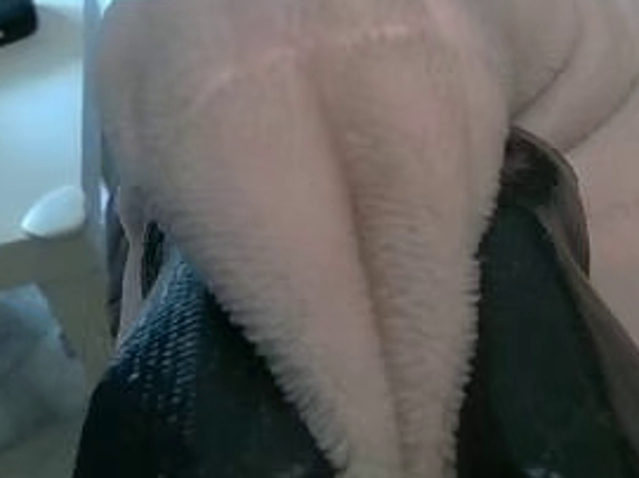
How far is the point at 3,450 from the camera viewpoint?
974mm

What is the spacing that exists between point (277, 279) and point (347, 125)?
0.01m

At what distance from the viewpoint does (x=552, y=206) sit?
0.07m

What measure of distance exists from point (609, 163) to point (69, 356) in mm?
982

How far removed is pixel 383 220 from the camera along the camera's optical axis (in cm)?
6.1

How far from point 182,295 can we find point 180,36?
0.02 metres

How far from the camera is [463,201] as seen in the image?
6.4cm

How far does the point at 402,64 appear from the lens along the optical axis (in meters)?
0.06

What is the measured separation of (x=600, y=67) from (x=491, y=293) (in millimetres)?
60

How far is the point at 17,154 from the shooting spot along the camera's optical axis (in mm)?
734

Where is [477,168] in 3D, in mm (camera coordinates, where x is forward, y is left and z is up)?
(66, -11, 5)

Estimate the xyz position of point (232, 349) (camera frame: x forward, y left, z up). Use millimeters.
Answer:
(60, 5, -7)

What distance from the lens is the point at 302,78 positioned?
0.204 ft

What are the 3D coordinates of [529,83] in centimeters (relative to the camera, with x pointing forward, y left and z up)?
(10.3, -2.3, 1.7)

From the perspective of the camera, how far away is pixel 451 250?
62 mm

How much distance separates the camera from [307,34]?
0.06m
